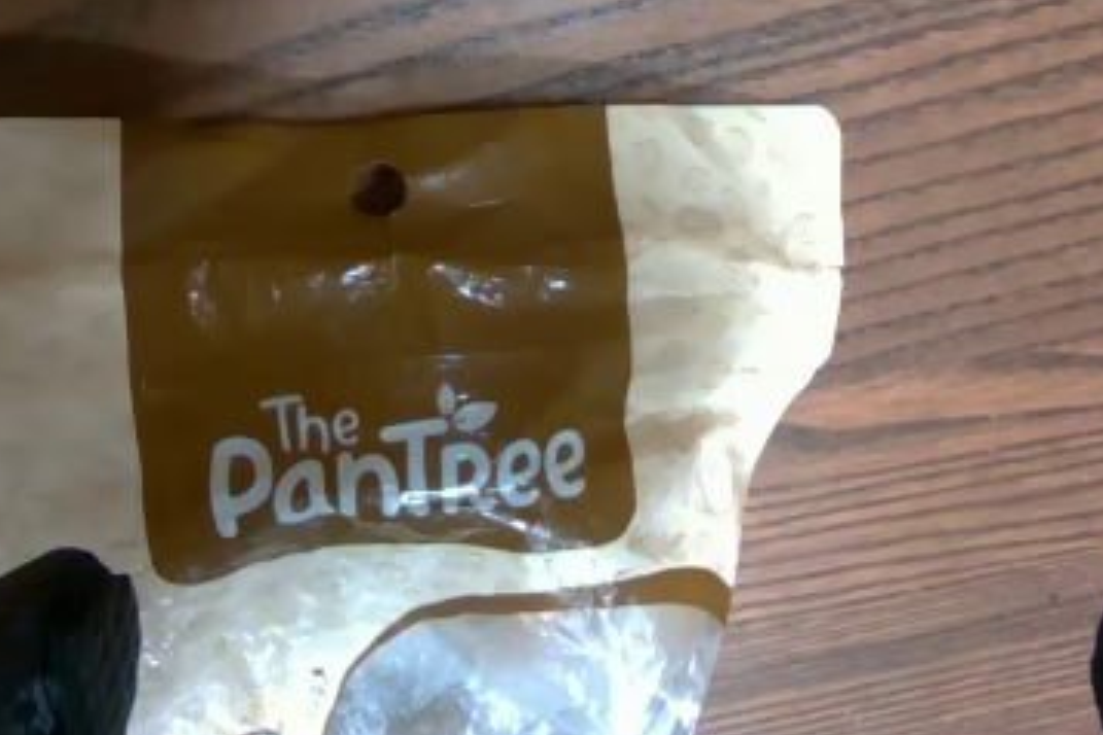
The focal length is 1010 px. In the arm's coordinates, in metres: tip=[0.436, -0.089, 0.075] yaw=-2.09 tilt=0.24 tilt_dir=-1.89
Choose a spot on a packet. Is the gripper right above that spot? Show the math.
Packet: at (369, 372)
Spot straight below the gripper: (505, 345)
Error right in the picture ≈ -0.019 m
Error up in the picture ≈ -0.001 m
Picture right, in the arm's axes = (cos(yaw), sin(yaw)) = (cos(-2.09), sin(-2.09)) = (-0.496, -0.868)
Picture up, in the arm's axes = (-sin(yaw), cos(yaw)) = (0.868, -0.496)
Move = error right · picture right + error up · picture up = -0.019 · (-0.496, -0.868) + (-0.001) · (0.868, -0.496) = (0.009, 0.017) m
New position = tip + move = (0.436, -0.089) + (0.009, 0.017) = (0.445, -0.072) m
Length of the move = √(0.009² + 0.017²) = 0.019 m
Lined up (within 0.02 m)? 0.019 < 0.02, so yes
